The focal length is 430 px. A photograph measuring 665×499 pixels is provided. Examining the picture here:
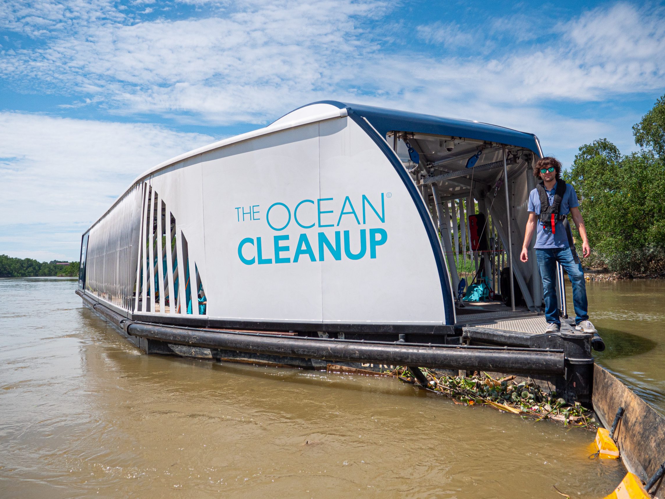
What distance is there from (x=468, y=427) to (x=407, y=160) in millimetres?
4029

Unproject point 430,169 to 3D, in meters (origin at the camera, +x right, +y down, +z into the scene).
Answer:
(1.75, -1.42, 7.66)

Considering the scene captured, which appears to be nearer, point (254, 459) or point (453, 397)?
point (254, 459)

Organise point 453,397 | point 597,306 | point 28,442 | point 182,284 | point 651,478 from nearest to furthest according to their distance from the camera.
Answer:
point 651,478 < point 28,442 < point 453,397 < point 182,284 < point 597,306

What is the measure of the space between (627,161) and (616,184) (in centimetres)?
165

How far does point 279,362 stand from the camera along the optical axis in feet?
19.3

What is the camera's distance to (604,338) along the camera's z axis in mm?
7286

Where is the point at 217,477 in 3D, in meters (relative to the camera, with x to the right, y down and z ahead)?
(-0.77, 1.53, 2.92)

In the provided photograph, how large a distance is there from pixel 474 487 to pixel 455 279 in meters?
5.00

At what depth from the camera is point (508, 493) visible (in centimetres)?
259

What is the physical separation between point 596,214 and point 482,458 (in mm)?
27457

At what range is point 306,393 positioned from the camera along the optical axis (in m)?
4.75

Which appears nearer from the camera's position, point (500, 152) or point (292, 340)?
point (292, 340)

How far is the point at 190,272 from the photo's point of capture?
21.5 ft

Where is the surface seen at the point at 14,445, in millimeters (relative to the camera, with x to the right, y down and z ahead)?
(-2677, 1647, 3691)

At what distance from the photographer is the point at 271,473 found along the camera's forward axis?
9.67 ft

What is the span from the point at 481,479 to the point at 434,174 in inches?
234

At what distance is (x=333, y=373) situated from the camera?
547 cm

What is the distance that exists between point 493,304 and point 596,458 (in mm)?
4774

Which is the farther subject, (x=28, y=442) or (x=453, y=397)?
(x=453, y=397)

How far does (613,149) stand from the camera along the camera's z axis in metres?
47.5

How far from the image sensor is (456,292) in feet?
24.5

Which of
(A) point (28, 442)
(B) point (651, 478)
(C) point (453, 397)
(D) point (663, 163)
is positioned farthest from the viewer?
(D) point (663, 163)
